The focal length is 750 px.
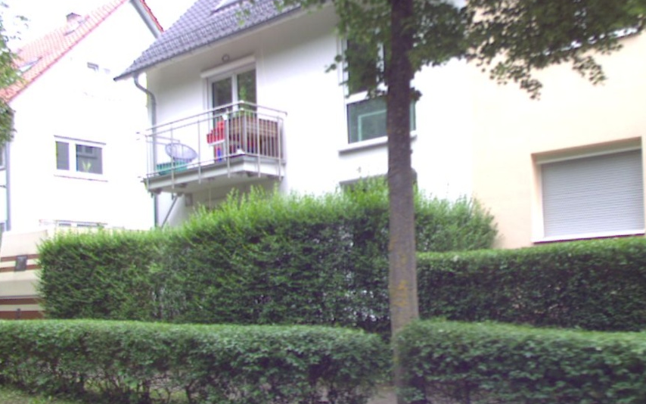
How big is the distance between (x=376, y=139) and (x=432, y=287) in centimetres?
527

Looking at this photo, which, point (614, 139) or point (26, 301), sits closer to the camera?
point (614, 139)

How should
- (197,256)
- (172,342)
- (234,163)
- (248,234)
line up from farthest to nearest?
(234,163) → (197,256) → (248,234) → (172,342)

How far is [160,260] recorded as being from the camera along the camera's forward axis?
46.6 ft

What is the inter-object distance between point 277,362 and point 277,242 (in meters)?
5.31

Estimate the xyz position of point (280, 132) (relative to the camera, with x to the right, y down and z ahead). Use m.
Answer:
(-0.87, -1.37, 15.85)

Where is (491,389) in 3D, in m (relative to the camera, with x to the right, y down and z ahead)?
(1.24, 1.34, 5.42)

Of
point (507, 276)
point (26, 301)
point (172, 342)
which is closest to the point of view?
point (172, 342)

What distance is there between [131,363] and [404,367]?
141 inches

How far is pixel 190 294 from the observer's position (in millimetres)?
12972

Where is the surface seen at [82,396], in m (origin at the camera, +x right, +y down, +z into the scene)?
(-2.94, 2.33, 9.17)

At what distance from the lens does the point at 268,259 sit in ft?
38.3

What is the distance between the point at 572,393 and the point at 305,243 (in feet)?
22.5

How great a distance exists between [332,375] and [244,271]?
563 cm

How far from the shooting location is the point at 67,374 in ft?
30.9

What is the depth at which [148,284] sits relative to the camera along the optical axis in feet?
45.0

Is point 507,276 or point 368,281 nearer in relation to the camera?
point 507,276

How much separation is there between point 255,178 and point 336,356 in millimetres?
10115

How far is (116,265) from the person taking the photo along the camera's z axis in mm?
14561

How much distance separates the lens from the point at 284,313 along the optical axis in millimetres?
11433

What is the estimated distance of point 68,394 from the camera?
9.49 metres

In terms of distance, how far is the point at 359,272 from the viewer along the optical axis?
10499 millimetres

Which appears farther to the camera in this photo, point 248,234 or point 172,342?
point 248,234
